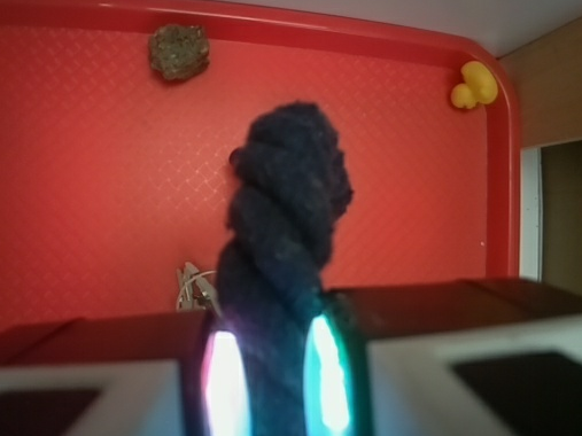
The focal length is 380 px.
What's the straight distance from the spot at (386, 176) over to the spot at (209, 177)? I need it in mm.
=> 123 millimeters or so.
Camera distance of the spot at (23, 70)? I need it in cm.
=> Maybe 21.4 centimeters.
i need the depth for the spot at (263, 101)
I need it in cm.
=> Its depth is about 24.8 centimeters.
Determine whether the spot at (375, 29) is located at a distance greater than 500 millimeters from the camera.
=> no
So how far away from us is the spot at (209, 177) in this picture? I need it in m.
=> Roughly 0.241 meters.
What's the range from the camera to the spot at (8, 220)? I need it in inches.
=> It's 8.4 inches away.
